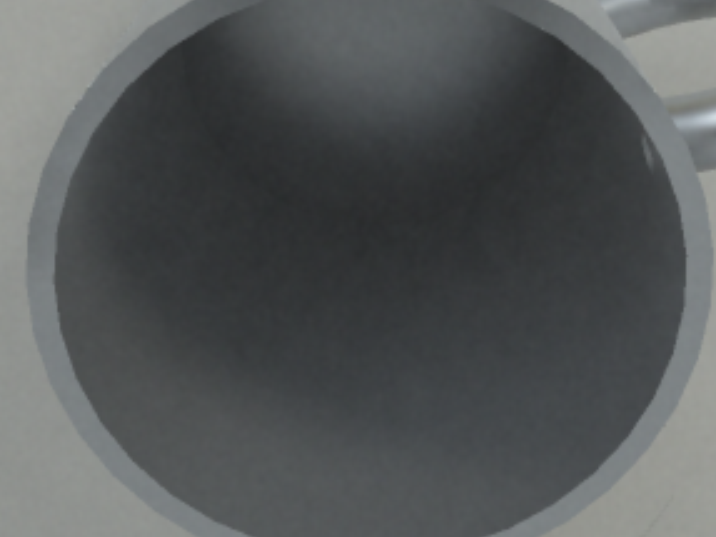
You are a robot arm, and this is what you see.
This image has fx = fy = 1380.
lens-to-mug located at (405, 208) distance - 26.0 cm
distance between the mug located at (405, 208) and the surface at (682, 415) - 7.5 cm
nearer item, the surface at (225, 256) vs the surface at (682, 415) - the surface at (225, 256)
Distance (the surface at (522, 373), the surface at (225, 256)) - 5.6 cm
distance camera to the surface at (135, 51) - 14.3 cm
3D dist the surface at (250, 388) to the surface at (537, 156) - 8.0 cm
distant one of the surface at (522, 373), the surface at (537, 156) - the surface at (537, 156)
lens-to-surface at (250, 388) distance - 19.6 cm
